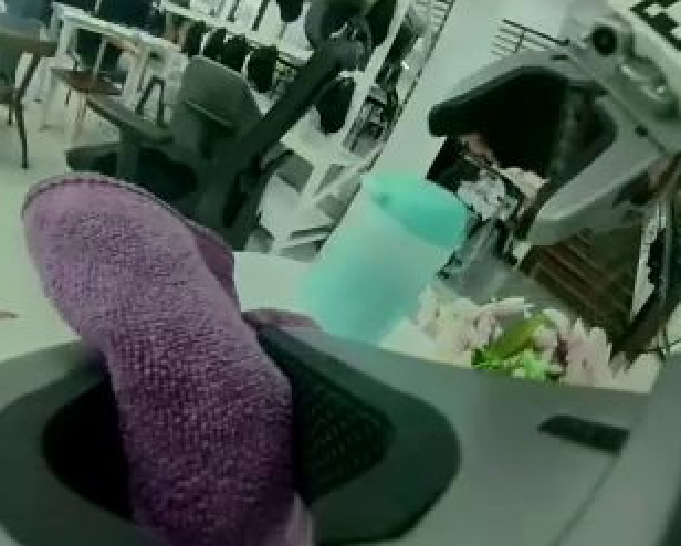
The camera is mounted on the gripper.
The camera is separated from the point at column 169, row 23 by 5.9 feet.
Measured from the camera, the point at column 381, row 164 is 6.0 feet away.
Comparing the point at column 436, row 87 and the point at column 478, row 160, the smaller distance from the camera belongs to the point at column 436, row 87.
